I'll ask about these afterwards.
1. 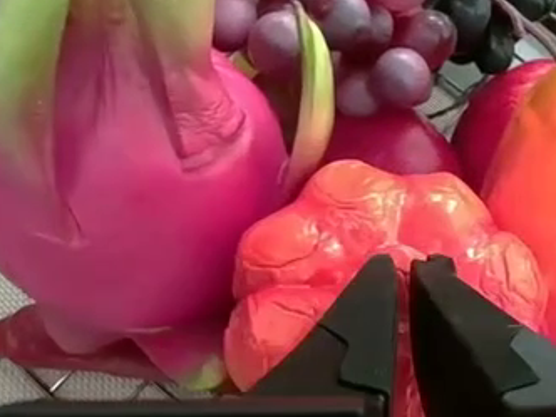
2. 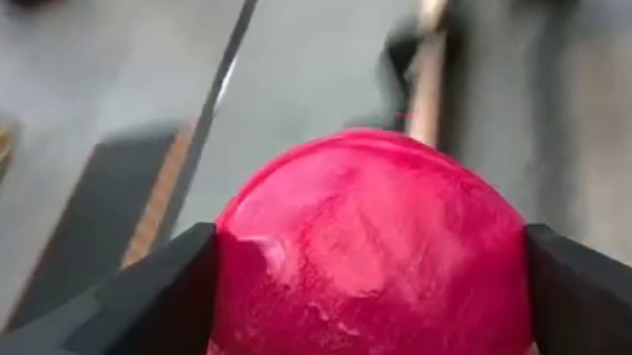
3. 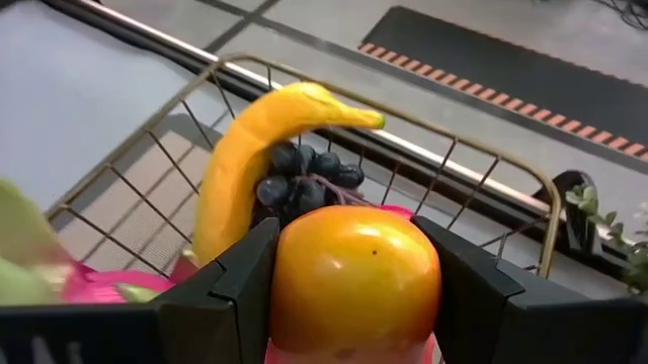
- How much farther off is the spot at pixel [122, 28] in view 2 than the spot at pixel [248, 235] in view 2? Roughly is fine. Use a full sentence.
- The range offset of the spot at pixel [122, 28] in view 2 beyond the spot at pixel [248, 235] in view 2 is 248 cm.
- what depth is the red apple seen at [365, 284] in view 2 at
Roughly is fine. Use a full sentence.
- From the lens, the red apple seen at [365, 284] in view 2 is about 9 cm away.
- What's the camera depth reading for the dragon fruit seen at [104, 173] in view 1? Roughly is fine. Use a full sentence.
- The range from the camera to the dragon fruit seen at [104, 173] in view 1 is 12 cm.
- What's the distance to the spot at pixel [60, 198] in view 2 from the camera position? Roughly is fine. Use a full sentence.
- From the lens, the spot at pixel [60, 198] in view 2 is about 204 cm away.
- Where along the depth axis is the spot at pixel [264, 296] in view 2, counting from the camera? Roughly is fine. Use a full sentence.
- The spot at pixel [264, 296] in view 2 lies at roughly 9 cm from the camera.
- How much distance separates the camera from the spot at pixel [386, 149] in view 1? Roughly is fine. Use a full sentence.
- As far as I can tell, the spot at pixel [386, 149] in view 1 is 17 cm from the camera.
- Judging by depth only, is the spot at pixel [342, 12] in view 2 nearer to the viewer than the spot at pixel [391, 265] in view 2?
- No.
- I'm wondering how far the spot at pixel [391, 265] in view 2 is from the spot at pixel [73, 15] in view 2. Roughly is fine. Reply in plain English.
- Straight-line distance, the spot at pixel [73, 15] in view 2 to the spot at pixel [391, 265] in view 2: 326 cm.
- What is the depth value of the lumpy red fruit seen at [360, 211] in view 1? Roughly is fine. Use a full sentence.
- The range from the camera to the lumpy red fruit seen at [360, 211] in view 1 is 12 cm.
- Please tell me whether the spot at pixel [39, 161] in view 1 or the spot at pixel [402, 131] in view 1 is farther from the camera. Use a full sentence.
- Between the spot at pixel [39, 161] in view 1 and the spot at pixel [402, 131] in view 1, the one lying at greater depth is the spot at pixel [402, 131] in view 1.
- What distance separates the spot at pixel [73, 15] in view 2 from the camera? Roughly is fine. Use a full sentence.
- The z-distance from the camera to the spot at pixel [73, 15] in view 2 is 292 cm.
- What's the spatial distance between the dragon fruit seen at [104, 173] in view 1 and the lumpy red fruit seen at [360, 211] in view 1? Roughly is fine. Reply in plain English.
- Straight-line distance, the dragon fruit seen at [104, 173] in view 1 to the lumpy red fruit seen at [360, 211] in view 1: 5 cm.
